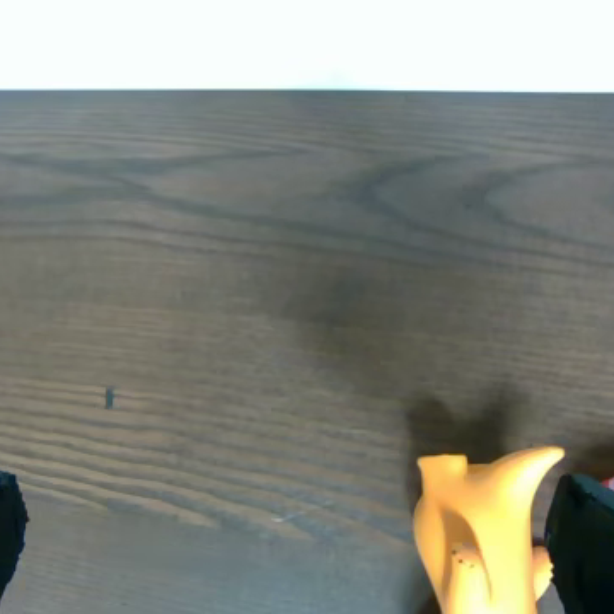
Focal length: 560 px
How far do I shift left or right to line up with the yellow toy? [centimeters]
right 10.0
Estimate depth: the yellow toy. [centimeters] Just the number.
25.6
